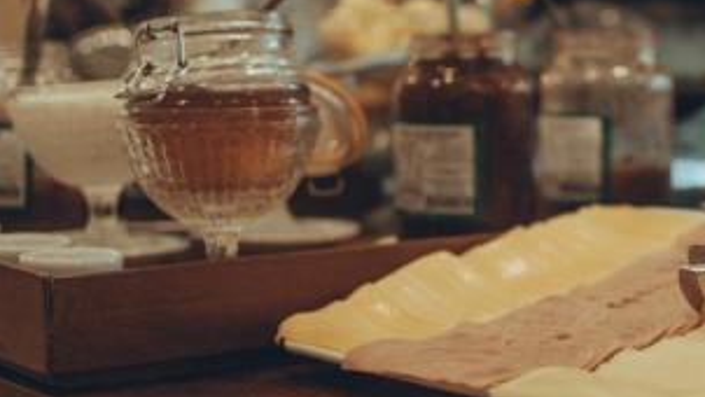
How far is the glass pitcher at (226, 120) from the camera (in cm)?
91.8
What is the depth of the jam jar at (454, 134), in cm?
111.7
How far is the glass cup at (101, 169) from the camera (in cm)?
104.1
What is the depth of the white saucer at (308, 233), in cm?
110.1
